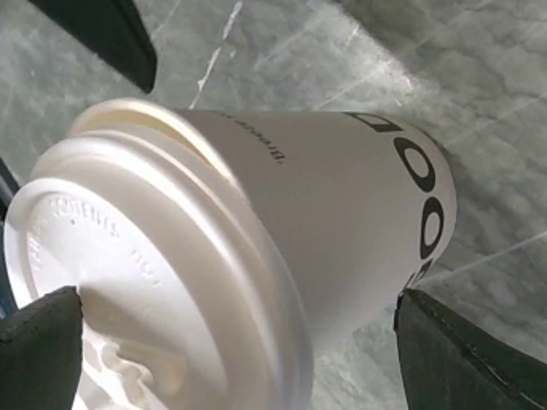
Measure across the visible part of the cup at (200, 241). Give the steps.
Actual span ≈ 7.6 cm
Opposite edges: (71, 131), (325, 348)
Span in the image = √((325 - 71)² + (348 - 131)²) = 334 px
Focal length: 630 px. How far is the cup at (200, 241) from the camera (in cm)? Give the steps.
Depth = focal length · actual span / span in the image = 630 · 7.6 / 334 = 14.3 cm
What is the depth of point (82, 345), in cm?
14.5
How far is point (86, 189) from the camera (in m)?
0.128
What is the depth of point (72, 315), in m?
0.137
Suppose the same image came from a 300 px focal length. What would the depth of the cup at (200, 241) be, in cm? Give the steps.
Depth = focal length · actual span / span in the image = 300 · 7.6 / 334 = 6.8 cm
